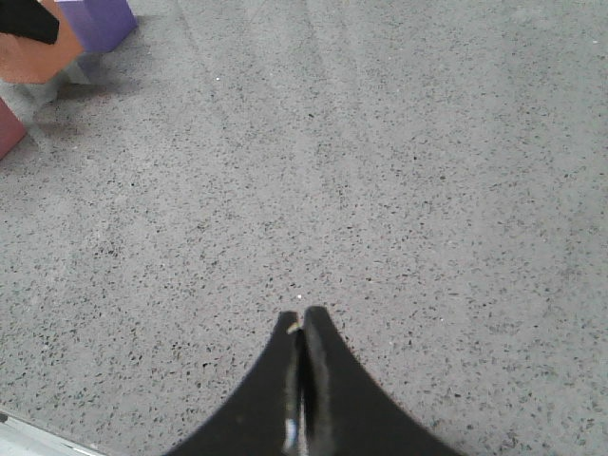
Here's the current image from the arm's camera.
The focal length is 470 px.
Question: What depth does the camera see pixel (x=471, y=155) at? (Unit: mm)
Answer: Pixel (x=471, y=155) sits about 324 mm away.

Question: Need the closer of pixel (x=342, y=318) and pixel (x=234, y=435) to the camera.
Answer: I'd say pixel (x=234, y=435).

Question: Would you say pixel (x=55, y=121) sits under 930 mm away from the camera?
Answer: Yes.

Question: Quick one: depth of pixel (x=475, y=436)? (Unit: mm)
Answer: The depth is 211 mm.

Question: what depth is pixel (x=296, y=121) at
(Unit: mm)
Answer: Roughly 386 mm.

